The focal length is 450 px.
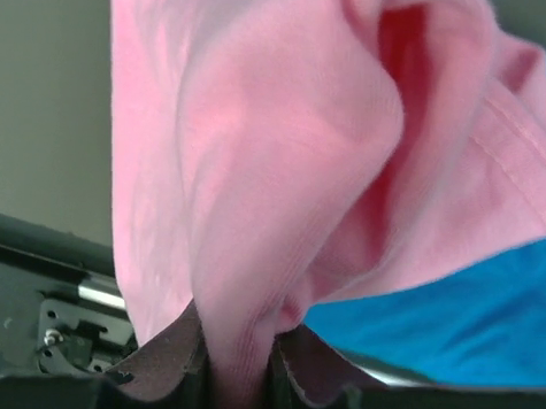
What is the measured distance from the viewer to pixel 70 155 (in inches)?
11.12

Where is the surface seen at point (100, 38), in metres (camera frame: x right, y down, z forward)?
(-0.097, -0.093, 0.253)

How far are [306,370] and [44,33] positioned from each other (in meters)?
0.255

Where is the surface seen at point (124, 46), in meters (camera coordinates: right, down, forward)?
(-0.075, -0.080, 0.228)

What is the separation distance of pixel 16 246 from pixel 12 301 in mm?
47

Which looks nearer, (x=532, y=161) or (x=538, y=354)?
(x=532, y=161)

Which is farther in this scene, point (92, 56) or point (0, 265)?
point (0, 265)

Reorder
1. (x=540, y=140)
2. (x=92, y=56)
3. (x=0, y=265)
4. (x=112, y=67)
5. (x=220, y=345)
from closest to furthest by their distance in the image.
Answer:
(x=220, y=345), (x=540, y=140), (x=112, y=67), (x=92, y=56), (x=0, y=265)

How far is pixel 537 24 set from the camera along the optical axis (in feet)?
0.790

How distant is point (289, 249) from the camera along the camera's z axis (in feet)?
0.324

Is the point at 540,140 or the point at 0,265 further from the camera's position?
the point at 0,265

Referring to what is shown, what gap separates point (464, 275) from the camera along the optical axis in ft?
0.868

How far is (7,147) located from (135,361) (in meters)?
0.259

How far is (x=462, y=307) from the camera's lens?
0.269 m

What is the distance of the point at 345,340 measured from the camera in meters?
0.283

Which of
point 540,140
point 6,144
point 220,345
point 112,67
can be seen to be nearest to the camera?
point 220,345

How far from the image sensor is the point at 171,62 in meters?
0.205

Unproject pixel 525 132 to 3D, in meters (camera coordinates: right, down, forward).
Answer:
(0.114, -0.032, 0.210)

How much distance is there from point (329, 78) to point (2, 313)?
1.098ft

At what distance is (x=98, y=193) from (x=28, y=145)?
0.172 ft

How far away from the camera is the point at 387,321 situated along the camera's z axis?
10.72 inches

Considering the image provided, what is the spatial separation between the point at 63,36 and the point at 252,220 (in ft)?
0.699

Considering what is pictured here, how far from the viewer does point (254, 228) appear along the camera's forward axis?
102mm
